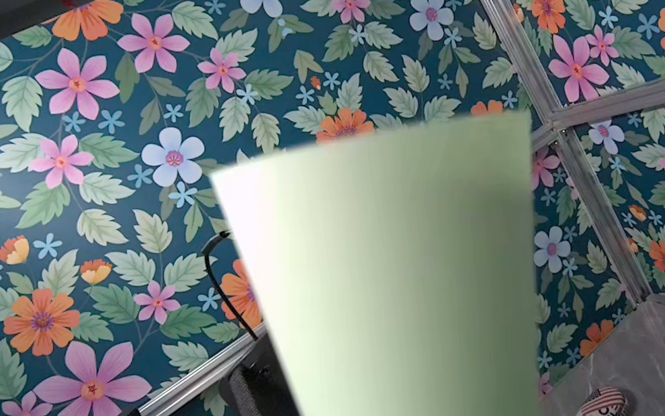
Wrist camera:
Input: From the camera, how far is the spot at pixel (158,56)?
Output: 78 centimetres
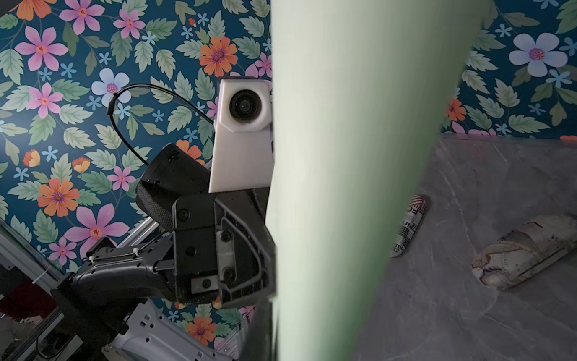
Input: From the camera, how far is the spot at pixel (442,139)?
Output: 87 centimetres
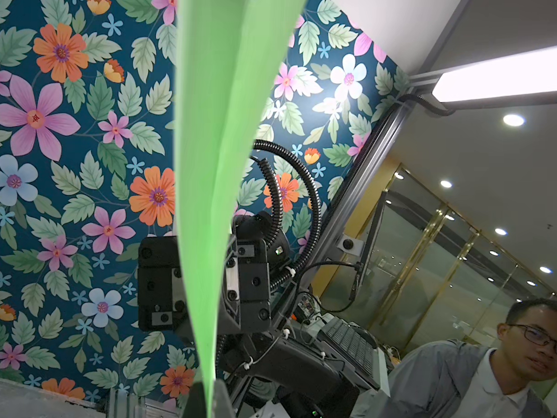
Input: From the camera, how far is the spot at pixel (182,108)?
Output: 8 centimetres
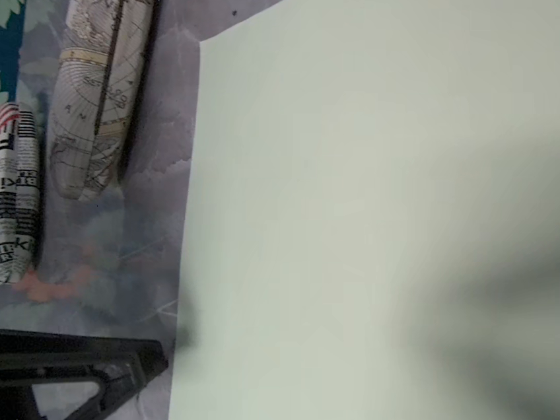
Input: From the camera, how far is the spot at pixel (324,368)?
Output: 15 centimetres
